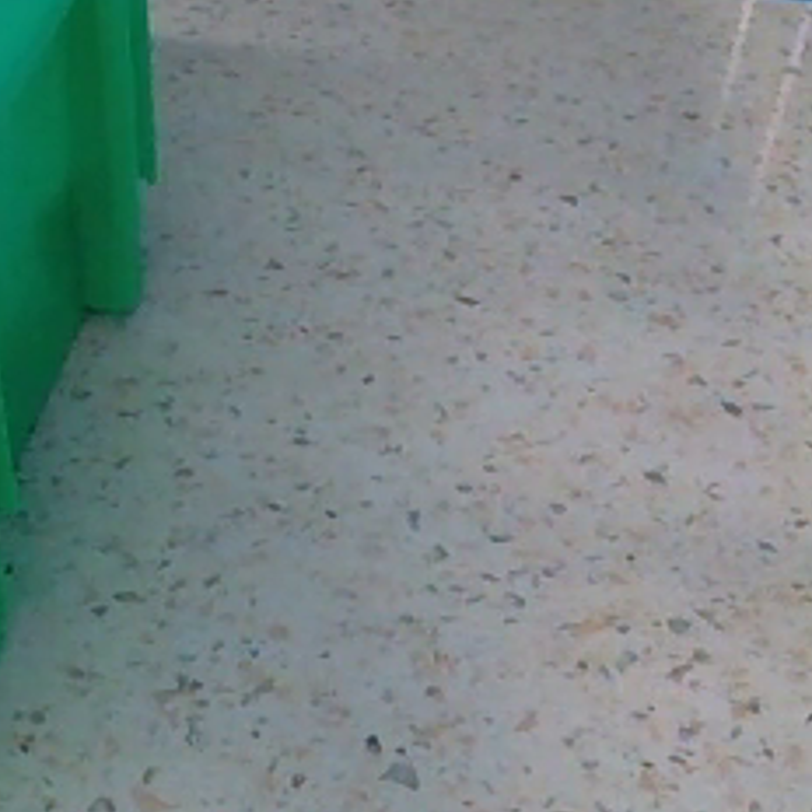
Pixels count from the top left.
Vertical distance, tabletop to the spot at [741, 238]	0 mm
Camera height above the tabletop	167 mm
